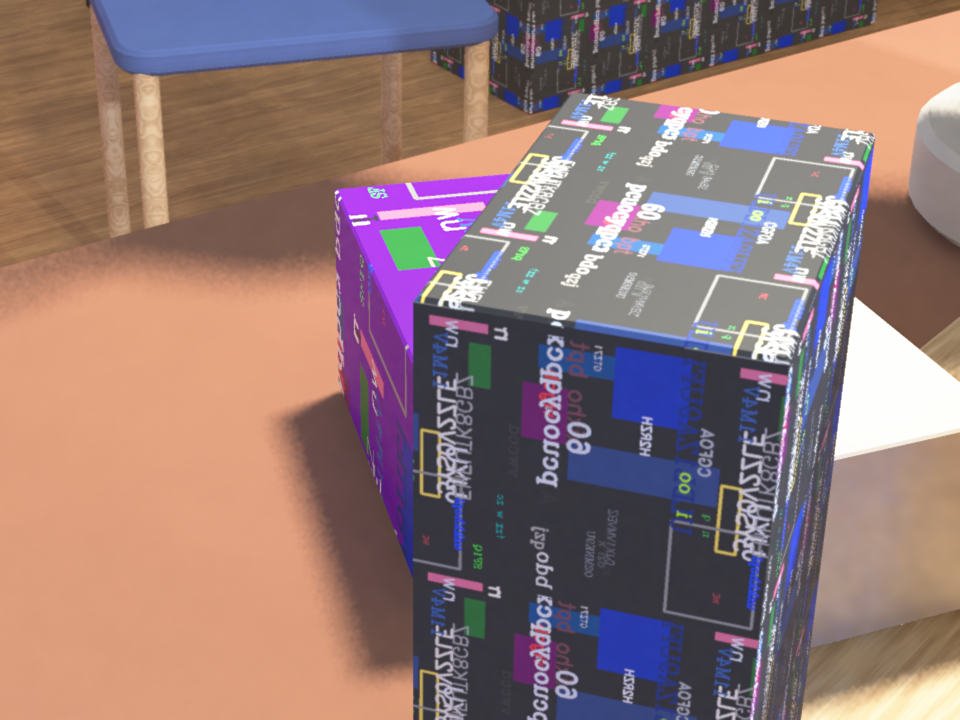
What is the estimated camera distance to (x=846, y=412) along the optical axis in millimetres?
517

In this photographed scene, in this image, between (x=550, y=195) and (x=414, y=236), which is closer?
(x=550, y=195)

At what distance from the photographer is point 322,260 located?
0.73m

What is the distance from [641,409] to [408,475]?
0.23 m

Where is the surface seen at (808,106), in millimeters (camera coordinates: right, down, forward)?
(147, -114, 872)

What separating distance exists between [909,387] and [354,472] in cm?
17.6

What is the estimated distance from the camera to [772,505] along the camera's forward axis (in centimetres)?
31.6

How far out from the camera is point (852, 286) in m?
0.39

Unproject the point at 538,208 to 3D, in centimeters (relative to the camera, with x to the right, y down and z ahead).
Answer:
(1.0, -2.7, 34.8)

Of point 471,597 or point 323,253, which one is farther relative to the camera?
point 323,253

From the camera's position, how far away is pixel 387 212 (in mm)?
597

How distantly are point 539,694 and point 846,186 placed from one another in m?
0.11

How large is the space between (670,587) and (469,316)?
0.06m

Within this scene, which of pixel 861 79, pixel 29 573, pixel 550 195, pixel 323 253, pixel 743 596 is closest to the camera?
pixel 743 596

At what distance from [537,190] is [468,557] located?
0.07 metres

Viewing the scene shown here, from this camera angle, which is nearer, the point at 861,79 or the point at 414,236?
the point at 414,236

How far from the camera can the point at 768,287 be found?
1.061 ft

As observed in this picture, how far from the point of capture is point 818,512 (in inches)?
15.88

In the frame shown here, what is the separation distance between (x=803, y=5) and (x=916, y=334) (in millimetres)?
2830

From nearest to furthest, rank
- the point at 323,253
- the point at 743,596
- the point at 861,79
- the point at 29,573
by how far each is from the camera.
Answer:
the point at 743,596
the point at 29,573
the point at 323,253
the point at 861,79

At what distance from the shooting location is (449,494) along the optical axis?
33.5cm

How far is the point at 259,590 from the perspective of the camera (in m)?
0.55

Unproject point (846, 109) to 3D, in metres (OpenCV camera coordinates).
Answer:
(0.164, -0.112, 0.870)
